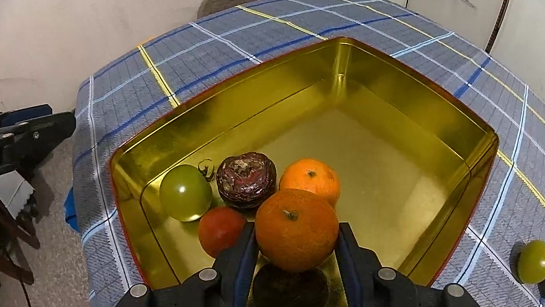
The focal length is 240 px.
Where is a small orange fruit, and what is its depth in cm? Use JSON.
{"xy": [311, 175], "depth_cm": 13.9}
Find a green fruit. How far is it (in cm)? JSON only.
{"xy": [184, 188], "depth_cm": 13.0}
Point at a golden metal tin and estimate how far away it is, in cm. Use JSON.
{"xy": [410, 154], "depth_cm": 18.3}
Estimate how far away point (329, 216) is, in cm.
10.4
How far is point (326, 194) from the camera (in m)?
0.136
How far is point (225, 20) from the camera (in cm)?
36.1
